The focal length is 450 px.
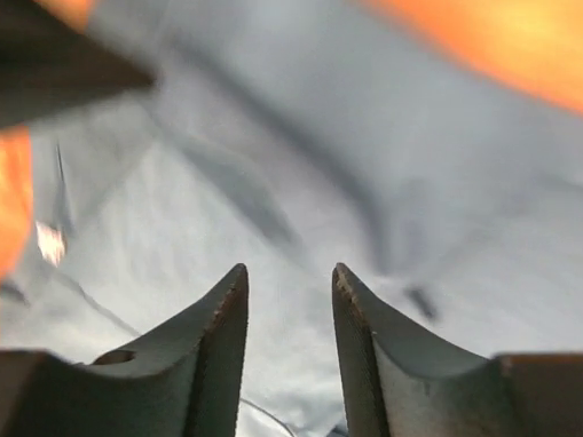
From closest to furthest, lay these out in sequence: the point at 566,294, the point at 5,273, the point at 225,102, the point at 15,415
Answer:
1. the point at 15,415
2. the point at 566,294
3. the point at 225,102
4. the point at 5,273

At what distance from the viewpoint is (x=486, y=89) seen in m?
0.211

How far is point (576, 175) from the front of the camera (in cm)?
20.7

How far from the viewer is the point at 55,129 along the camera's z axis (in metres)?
0.303

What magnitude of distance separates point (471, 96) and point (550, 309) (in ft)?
0.382

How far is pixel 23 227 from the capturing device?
34.8cm

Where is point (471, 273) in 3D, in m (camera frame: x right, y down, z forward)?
(0.096, 0.030, 0.236)

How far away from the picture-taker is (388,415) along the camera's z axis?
0.062m

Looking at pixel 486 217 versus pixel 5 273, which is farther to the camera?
pixel 5 273

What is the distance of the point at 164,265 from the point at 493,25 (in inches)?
9.35

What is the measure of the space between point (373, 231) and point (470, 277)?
0.056 metres

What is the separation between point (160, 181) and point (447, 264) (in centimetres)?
18.0

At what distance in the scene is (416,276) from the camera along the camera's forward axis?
0.246 meters

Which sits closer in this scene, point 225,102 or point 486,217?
point 486,217

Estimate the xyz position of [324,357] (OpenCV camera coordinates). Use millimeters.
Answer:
(21, 86, 276)

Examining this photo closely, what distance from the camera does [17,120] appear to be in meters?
0.175

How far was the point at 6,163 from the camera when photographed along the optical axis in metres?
0.335

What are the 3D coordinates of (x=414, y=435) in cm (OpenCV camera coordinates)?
(1.6, 2.8, 5.6)

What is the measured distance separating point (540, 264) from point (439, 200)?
0.059 m

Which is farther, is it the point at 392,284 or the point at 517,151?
the point at 392,284

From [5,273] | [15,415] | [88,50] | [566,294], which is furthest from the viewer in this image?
[5,273]

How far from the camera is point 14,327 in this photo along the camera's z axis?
0.382 meters

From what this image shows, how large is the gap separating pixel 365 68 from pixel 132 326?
240mm
